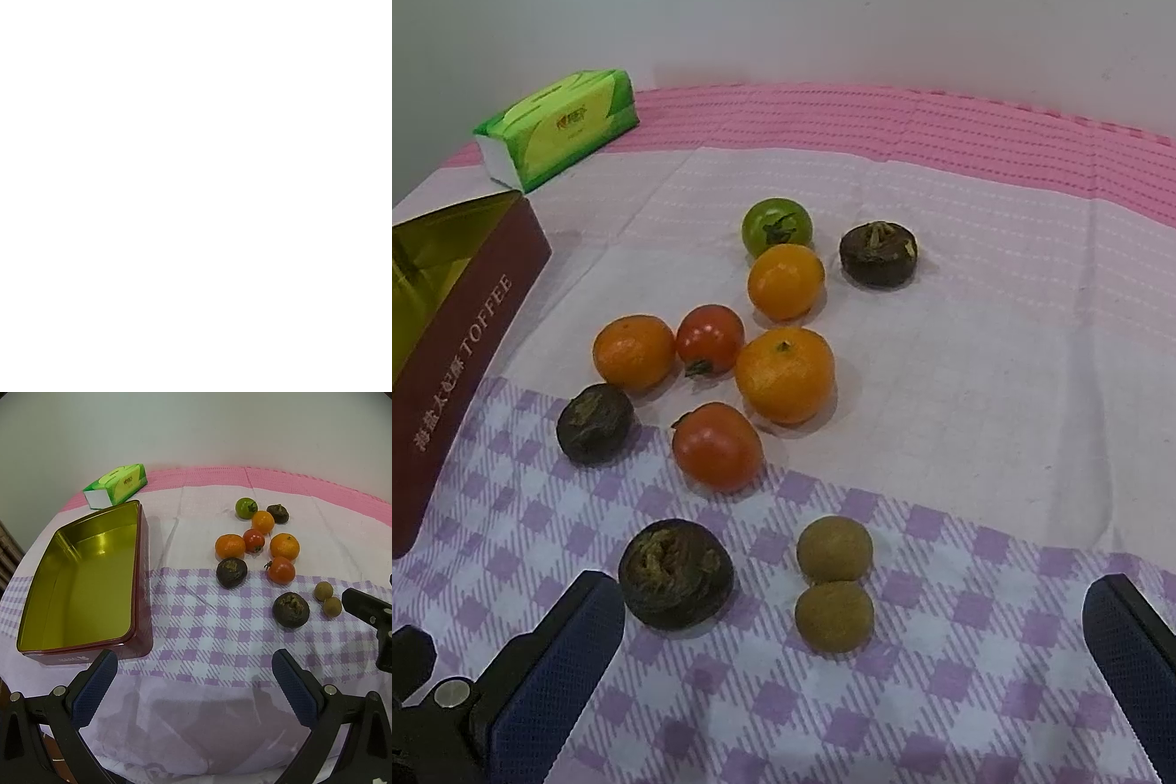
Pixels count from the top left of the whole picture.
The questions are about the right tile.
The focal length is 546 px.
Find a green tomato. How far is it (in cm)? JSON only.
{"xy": [777, 225], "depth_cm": 26.8}
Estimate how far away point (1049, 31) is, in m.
0.35
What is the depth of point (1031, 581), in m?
0.18
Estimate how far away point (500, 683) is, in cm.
6.4
